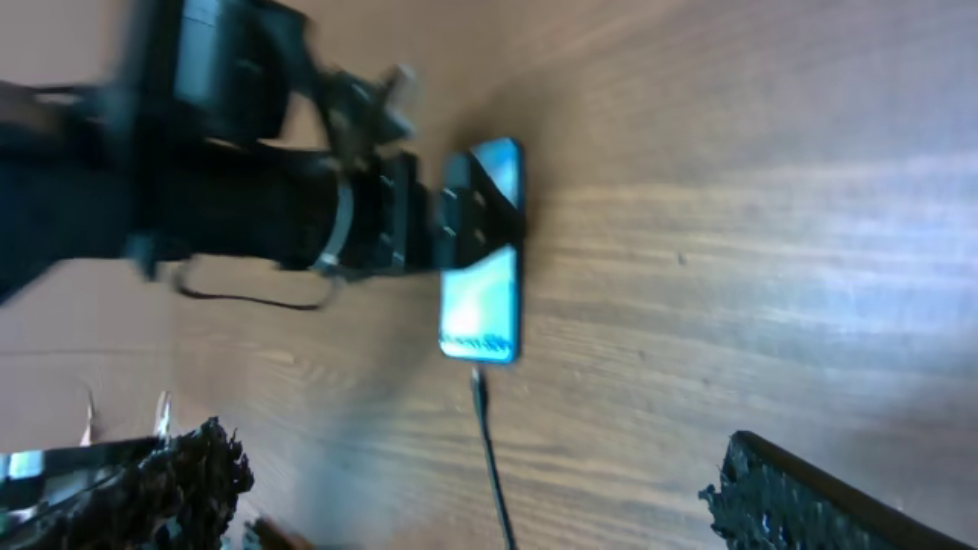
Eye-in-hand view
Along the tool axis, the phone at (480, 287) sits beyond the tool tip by 25.5 cm.
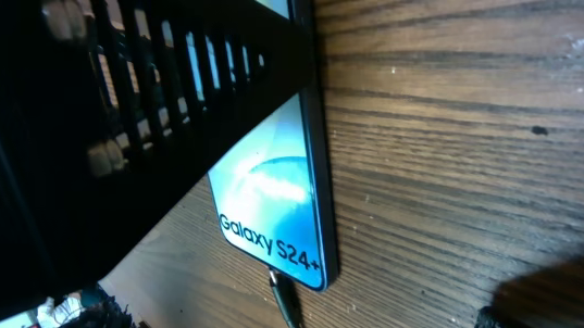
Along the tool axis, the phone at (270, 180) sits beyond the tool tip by 5.7 cm.
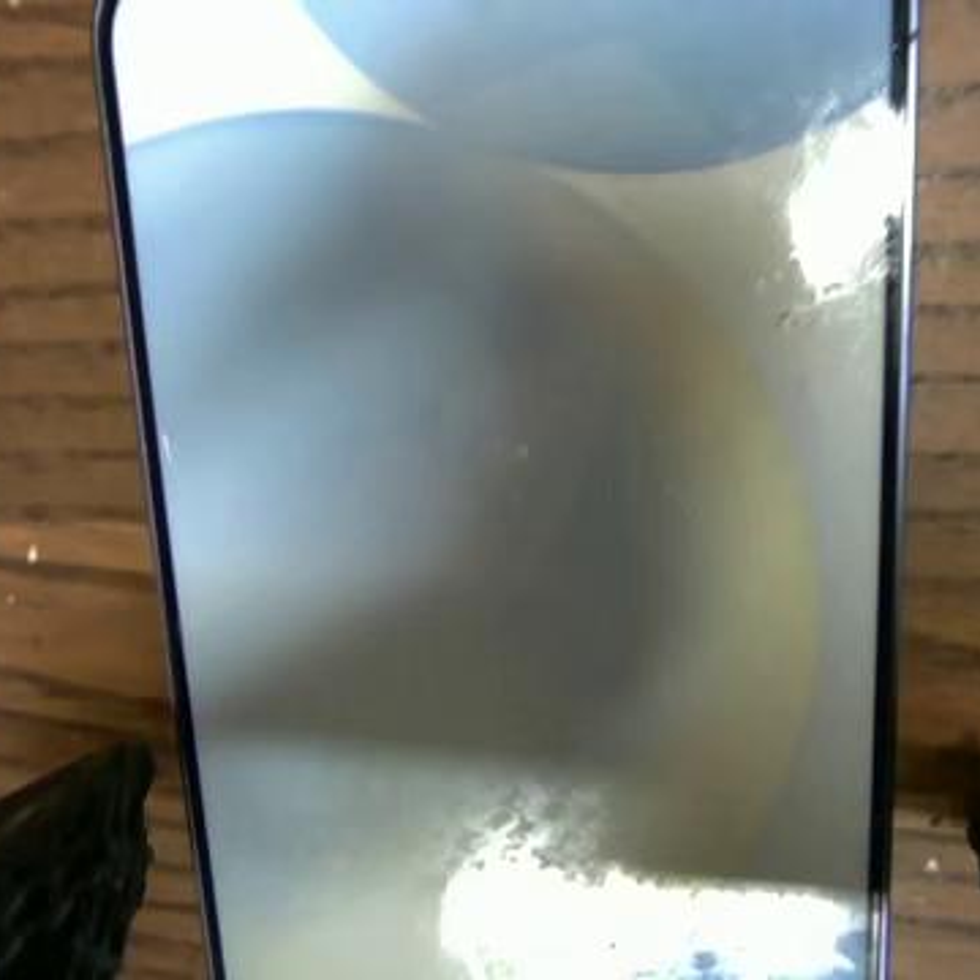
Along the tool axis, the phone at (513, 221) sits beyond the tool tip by 2.1 cm.
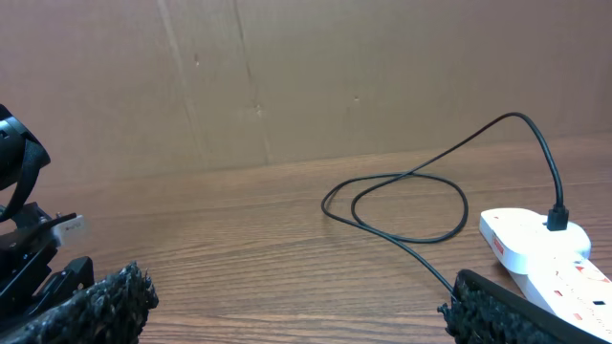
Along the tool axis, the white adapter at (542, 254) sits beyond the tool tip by 14.2 cm.
